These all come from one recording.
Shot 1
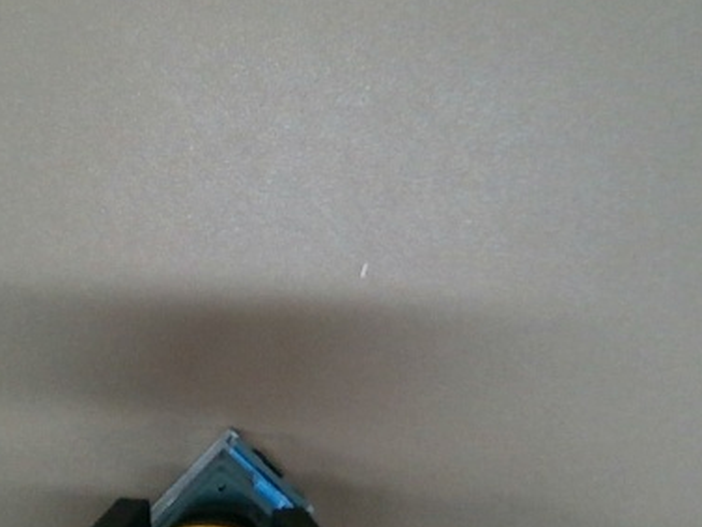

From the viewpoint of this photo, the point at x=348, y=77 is 19.8 centimetres away.
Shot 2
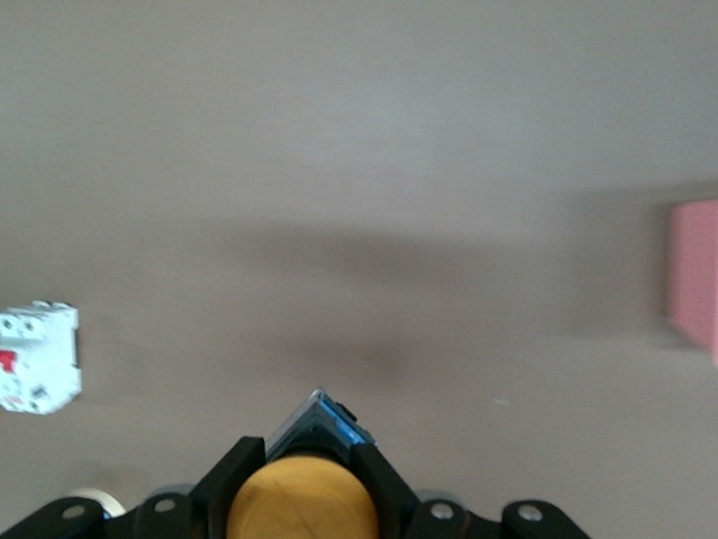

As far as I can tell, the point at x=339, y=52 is 36.2 centimetres from the camera.
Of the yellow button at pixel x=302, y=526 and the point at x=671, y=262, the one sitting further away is the point at x=671, y=262.
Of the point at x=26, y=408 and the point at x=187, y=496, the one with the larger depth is the point at x=26, y=408.
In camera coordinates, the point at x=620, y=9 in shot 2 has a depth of 35.0 centimetres.
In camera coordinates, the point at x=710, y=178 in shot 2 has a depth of 36.6 centimetres.
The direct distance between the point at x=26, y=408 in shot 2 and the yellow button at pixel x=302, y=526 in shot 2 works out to 34.0 centimetres.
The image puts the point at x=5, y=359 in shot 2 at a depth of 34.1 centimetres.
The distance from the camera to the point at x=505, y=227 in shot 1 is 20.2 centimetres.
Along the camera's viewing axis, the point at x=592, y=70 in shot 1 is 20.3 centimetres out.
